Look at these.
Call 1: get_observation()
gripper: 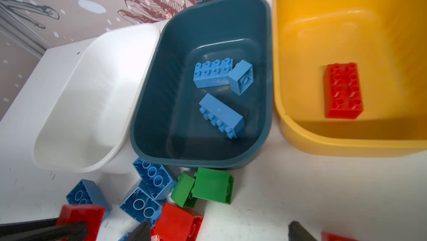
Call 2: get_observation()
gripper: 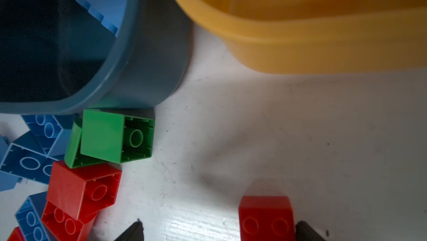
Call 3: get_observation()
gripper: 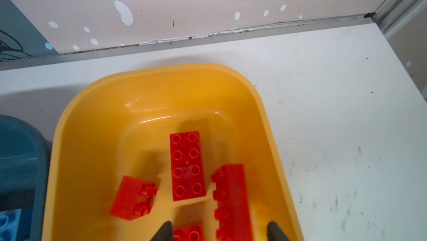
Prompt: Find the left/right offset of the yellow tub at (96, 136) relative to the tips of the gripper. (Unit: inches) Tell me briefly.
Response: Looks like 4.4 in left.

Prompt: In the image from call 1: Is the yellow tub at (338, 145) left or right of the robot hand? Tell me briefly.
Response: Should be right.

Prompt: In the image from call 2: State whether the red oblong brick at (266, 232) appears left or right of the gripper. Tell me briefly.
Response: right

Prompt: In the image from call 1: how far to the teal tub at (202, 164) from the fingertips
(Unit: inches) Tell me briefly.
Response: The fingertips are 2.5 in from the teal tub at (202, 164).

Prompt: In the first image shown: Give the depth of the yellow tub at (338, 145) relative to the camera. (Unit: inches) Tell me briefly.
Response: That's 5.0 in.

